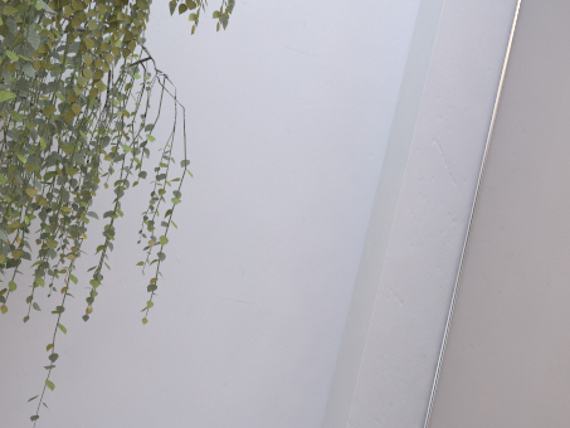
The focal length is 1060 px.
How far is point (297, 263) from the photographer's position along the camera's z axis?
12.8 feet

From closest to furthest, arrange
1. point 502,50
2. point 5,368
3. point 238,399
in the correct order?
point 5,368 < point 238,399 < point 502,50

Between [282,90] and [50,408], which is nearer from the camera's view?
[50,408]

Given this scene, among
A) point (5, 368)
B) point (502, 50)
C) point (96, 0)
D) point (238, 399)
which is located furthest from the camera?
point (502, 50)

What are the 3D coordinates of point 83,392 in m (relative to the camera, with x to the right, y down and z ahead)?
(-0.57, 0.55, 3.64)

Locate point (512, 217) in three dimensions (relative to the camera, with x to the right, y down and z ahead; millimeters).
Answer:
(741, -2, 3704)

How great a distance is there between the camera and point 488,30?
4.03m

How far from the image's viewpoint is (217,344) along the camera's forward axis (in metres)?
3.80

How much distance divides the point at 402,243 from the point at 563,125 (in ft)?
2.32

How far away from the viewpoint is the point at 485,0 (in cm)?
403

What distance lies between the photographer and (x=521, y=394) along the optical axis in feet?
11.0

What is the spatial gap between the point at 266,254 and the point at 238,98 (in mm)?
522

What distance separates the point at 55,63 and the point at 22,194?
641mm

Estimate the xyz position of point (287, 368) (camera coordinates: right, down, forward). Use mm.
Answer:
(8, 529, 3880)

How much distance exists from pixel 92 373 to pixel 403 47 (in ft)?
5.03

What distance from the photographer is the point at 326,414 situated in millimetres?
3902

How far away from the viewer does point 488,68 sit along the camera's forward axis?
4.03 m

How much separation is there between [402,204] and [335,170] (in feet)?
0.90

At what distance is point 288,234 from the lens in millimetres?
3907

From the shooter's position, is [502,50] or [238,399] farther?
[502,50]

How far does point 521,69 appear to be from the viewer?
3.92 meters

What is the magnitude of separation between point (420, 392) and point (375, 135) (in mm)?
949

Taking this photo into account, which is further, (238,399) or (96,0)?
(238,399)
